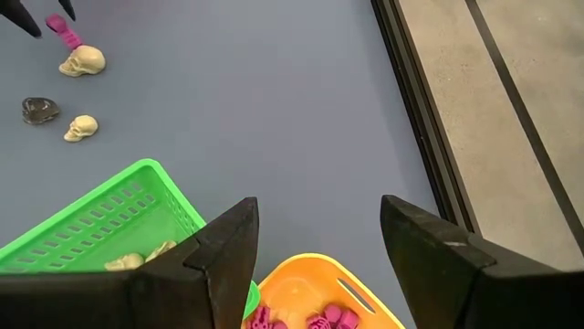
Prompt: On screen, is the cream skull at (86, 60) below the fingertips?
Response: no

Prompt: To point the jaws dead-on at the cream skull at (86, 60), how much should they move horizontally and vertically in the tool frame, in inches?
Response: 6.9 in to the left, 1.9 in up

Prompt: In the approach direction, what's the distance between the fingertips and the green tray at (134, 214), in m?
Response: 0.090 m

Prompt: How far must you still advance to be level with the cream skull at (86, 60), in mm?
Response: 157 mm

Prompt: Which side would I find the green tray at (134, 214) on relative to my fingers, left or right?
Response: left

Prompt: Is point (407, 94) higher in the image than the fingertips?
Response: yes

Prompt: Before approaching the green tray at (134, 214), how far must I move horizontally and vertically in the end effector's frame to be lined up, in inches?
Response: 4.8 in to the left, 2.1 in down

